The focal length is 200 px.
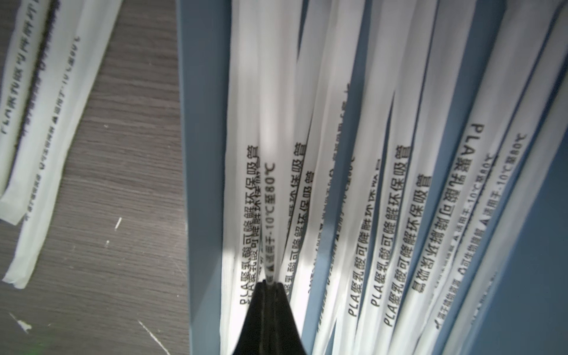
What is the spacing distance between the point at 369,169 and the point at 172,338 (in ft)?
0.592

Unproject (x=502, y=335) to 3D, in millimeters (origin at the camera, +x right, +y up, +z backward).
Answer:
(129, -84, -113)

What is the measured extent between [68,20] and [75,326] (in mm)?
197

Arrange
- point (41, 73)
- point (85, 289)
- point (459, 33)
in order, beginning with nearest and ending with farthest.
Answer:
point (459, 33), point (41, 73), point (85, 289)

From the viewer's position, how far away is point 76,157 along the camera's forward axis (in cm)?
11.9

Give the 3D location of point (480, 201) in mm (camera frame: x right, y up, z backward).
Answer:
(98, -11, -96)

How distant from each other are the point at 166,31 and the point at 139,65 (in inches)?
0.87

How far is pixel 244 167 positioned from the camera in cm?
8.9

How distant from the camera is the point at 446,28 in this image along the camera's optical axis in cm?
7.8

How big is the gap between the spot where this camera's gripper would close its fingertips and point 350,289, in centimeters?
4.7

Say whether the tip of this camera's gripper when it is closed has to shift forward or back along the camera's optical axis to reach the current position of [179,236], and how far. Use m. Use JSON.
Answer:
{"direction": "forward", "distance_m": 0.034}

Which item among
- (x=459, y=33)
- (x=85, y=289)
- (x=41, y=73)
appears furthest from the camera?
(x=85, y=289)

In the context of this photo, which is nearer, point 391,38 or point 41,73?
point 391,38

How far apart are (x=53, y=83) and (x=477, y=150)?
0.215 m

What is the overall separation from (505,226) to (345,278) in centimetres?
8.2

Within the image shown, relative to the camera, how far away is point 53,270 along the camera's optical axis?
142 millimetres

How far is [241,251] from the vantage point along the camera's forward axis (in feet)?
0.342

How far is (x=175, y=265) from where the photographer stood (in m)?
0.135

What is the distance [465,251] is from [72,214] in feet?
0.769

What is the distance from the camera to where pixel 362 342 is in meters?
0.121

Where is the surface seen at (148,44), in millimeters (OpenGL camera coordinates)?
(-65, 64, -101)

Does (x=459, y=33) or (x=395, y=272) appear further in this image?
(x=395, y=272)

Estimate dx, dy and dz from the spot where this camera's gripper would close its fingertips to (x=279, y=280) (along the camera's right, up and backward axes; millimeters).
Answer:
(1, -2, -16)

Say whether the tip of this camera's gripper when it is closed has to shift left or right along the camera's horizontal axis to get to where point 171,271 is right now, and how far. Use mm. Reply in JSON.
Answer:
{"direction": "left", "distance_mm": 73}

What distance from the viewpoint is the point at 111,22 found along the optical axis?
0.323 ft

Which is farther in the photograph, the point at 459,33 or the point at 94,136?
the point at 94,136

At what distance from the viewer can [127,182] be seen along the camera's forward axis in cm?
12.2
